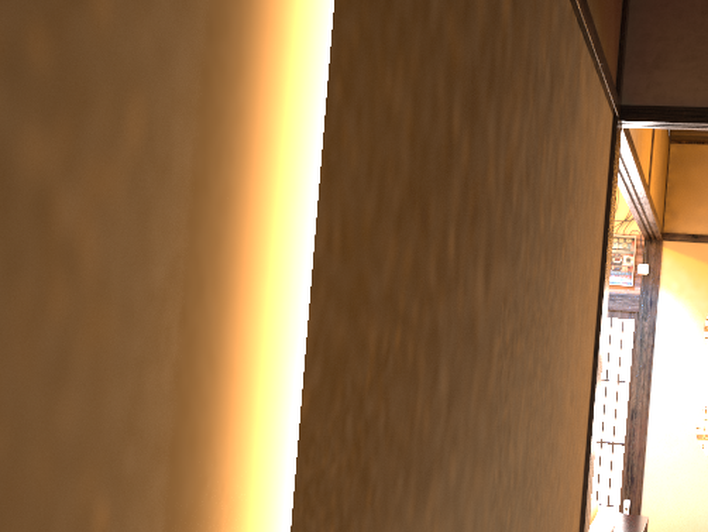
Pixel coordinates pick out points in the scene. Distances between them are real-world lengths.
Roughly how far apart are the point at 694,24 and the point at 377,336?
112 inches

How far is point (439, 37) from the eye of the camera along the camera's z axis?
1.46 meters

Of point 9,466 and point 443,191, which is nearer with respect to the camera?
point 9,466

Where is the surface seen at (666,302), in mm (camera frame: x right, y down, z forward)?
(1885, 223, 7554)

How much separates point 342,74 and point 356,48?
5 centimetres

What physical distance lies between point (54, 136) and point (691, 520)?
7.21 m

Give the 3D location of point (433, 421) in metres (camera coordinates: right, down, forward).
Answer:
(0.10, 0.20, 1.58)

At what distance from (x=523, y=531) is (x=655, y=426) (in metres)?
5.25

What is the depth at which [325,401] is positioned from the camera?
1.12m

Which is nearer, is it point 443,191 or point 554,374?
point 443,191

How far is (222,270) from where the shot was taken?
3.36 feet

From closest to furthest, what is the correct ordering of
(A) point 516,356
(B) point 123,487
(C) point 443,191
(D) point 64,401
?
(D) point 64,401
(B) point 123,487
(C) point 443,191
(A) point 516,356

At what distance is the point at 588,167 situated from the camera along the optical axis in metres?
3.20

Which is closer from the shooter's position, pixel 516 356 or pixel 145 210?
pixel 145 210

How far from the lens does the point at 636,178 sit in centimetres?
505

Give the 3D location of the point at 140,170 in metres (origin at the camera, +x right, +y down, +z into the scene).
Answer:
(-0.15, -0.07, 0.86)

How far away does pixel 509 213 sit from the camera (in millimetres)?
2044

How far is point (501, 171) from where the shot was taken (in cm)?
194

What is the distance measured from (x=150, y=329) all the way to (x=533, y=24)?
1409 millimetres

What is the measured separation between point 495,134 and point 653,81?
2.13 metres

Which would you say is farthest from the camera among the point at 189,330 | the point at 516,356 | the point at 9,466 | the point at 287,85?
the point at 516,356

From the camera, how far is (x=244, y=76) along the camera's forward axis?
1.05 metres

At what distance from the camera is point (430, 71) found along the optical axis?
1432 mm
